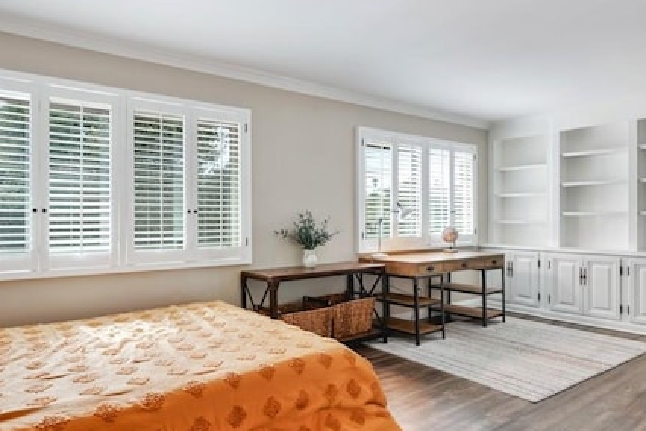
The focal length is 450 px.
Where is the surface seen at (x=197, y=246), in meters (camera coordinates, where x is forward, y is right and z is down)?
(3.59, -1.03, 0.25)

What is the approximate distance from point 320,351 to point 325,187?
7.93 ft

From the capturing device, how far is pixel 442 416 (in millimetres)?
2847

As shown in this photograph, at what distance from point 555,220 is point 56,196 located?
5387 mm

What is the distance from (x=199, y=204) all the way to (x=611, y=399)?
10.7 feet

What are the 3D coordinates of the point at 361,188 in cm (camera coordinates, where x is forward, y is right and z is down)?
(483, 39, -28)

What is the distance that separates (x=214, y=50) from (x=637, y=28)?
296 cm

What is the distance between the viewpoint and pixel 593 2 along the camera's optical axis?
2815 mm

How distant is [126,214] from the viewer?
3.21 m

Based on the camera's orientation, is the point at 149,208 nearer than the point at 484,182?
Yes

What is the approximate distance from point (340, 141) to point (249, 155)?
115 cm

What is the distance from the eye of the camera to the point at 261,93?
408cm

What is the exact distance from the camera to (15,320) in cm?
281

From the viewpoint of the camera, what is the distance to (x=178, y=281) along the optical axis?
11.5 ft

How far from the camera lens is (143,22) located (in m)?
2.89

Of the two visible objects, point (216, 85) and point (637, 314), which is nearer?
point (216, 85)

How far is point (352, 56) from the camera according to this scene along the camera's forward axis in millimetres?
3675

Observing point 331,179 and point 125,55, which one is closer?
point 125,55

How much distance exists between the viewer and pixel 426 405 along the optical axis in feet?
9.86

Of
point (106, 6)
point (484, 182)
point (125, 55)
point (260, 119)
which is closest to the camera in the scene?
point (106, 6)

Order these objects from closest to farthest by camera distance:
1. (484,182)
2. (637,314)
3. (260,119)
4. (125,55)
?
(125,55)
(260,119)
(637,314)
(484,182)

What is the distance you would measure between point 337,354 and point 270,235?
191cm

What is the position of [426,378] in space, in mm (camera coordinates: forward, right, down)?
(3491, 774, 1237)
